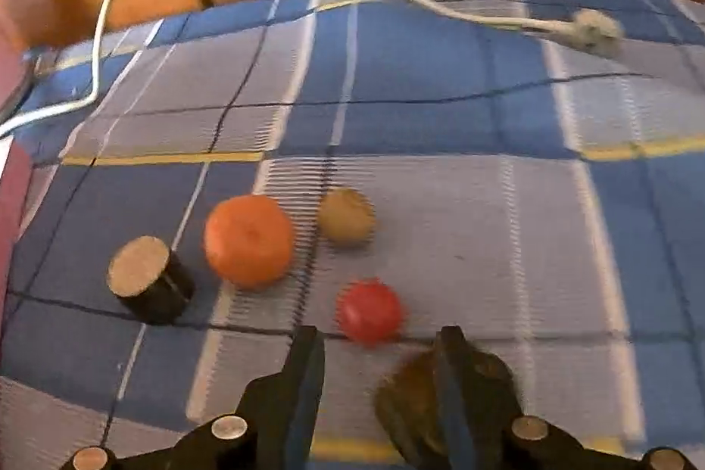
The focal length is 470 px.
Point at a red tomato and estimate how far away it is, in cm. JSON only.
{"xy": [369, 311], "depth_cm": 17.0}
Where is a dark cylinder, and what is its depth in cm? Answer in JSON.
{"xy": [150, 277], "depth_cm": 18.1}
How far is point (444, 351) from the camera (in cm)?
10.3
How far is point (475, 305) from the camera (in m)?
0.19
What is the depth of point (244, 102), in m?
0.29
